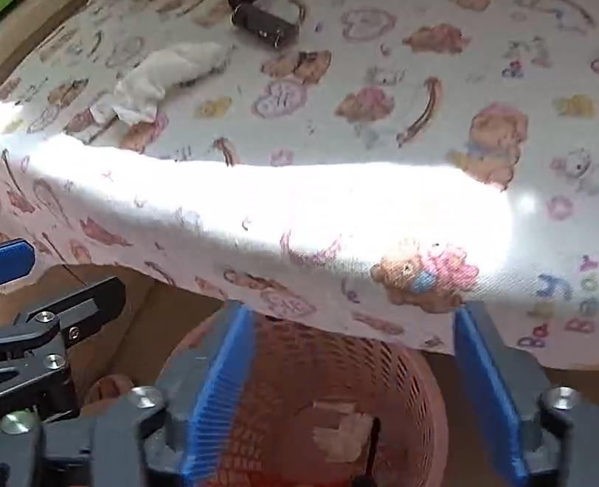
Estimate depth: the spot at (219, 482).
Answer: 39.8 cm.
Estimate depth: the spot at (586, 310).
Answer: 12.2 cm.
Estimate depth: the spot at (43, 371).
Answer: 11.0 cm.
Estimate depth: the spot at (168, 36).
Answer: 27.7 cm.
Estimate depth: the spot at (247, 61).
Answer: 23.3 cm.
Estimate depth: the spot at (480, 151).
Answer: 16.1 cm.
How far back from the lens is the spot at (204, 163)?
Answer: 19.3 cm.
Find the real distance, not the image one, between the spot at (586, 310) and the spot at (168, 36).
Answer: 28.8 cm.
